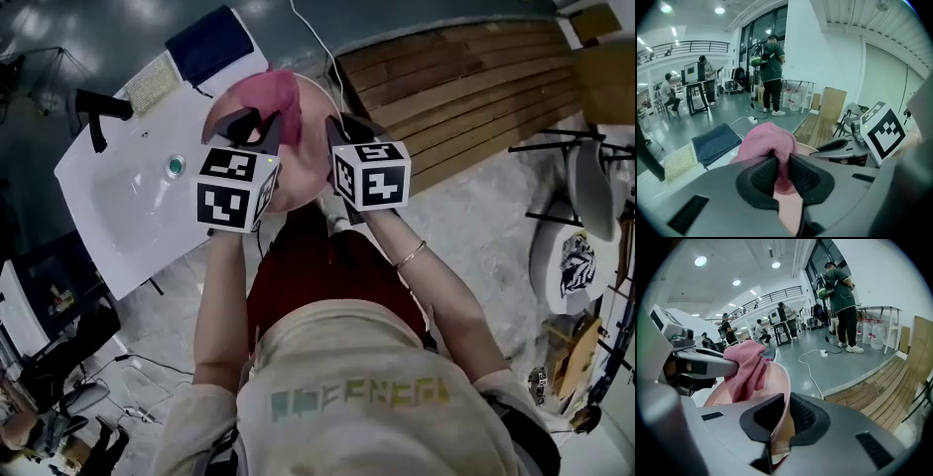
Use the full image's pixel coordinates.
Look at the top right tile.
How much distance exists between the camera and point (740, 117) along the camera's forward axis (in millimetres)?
1321

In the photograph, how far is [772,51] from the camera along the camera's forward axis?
1.006m

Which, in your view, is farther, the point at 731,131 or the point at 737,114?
the point at 737,114

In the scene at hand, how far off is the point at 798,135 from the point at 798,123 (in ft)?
0.963

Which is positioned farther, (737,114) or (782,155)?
(737,114)

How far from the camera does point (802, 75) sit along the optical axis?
83.07 inches

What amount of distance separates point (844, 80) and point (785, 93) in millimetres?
1693

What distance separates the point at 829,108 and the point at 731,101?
3.217m

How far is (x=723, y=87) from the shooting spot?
403.8 cm

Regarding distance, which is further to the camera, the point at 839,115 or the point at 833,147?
the point at 839,115

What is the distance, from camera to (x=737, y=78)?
3.269m

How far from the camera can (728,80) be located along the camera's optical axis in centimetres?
399.2

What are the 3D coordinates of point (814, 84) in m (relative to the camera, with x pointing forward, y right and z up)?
(2.038, 0.879, 1.018)

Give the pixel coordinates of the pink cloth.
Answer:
(767, 140)

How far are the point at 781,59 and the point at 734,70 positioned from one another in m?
3.726

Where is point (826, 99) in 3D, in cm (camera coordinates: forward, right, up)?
(196.1, 119.6, 55.4)

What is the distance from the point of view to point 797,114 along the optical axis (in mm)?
1802

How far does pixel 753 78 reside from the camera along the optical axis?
349.4cm
